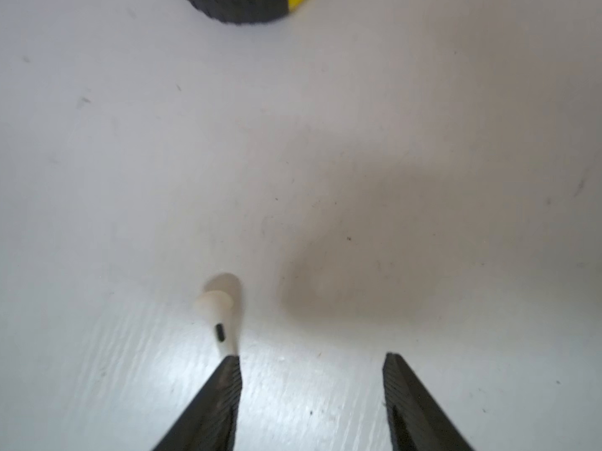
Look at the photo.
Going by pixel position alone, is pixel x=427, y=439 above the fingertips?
No
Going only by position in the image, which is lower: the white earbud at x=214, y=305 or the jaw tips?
The jaw tips
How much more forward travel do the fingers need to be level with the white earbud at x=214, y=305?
Roughly 34 mm
